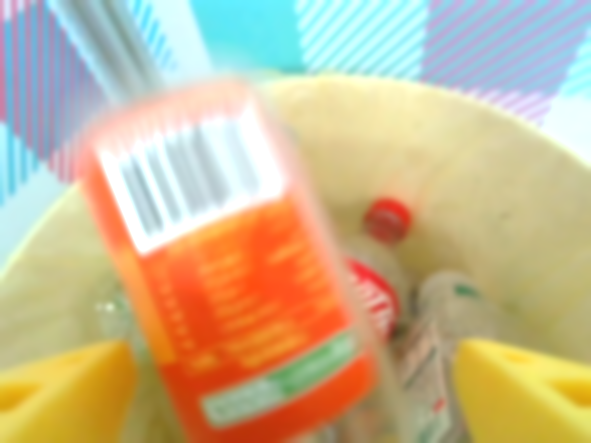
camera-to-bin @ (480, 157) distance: 18 centimetres.
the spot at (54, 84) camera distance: 28 centimetres.
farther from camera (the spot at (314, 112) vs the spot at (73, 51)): The spot at (73, 51).
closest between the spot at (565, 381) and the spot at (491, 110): The spot at (565, 381).
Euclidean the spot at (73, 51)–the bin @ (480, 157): 31 centimetres.
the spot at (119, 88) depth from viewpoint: 33 centimetres.
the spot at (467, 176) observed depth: 20 centimetres.
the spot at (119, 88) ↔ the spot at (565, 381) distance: 37 centimetres.
